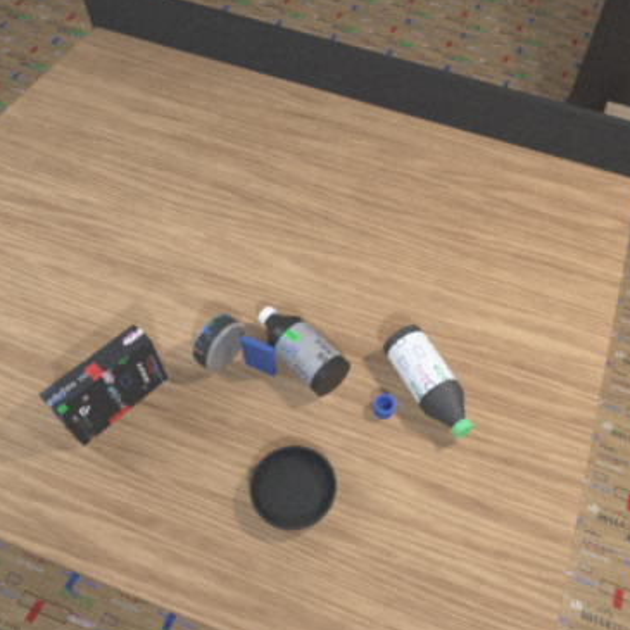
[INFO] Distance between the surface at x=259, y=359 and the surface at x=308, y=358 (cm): 8.0
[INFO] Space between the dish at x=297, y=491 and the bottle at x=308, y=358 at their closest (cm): 8.3
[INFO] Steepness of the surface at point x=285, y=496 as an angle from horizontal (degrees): 0
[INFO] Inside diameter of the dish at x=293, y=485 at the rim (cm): 11.0
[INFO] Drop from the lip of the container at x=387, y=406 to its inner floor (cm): 1.7
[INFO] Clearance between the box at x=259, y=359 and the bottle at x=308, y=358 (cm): 0.9
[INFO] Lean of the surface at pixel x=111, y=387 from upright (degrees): 0
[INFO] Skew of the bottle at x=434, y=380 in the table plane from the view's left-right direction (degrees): 64
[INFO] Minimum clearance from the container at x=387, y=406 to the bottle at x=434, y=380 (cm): 2.7
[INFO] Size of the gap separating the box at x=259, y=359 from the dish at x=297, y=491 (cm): 12.9
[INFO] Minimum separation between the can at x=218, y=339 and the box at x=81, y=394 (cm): 4.6
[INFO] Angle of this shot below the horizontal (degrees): 55
